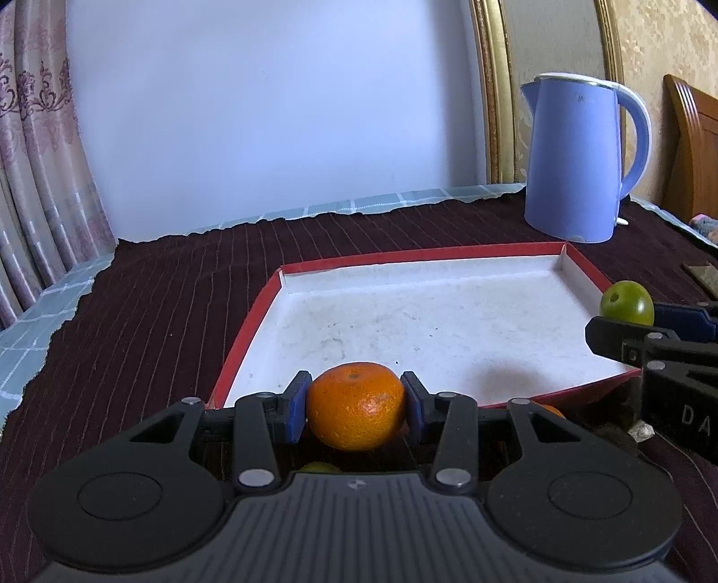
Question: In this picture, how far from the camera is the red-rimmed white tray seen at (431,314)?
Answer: 11.8 inches

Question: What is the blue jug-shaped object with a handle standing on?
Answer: the dark striped cloth

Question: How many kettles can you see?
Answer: one

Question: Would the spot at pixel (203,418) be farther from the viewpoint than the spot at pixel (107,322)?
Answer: no

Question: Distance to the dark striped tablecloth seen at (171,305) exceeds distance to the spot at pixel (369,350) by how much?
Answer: 4.3 inches

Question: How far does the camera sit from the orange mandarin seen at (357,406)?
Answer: 4.7 inches

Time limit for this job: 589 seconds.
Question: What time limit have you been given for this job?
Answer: 589 seconds

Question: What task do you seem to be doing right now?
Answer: Moving an orange fruit held in the gripper, perhaps to put it in the tray.

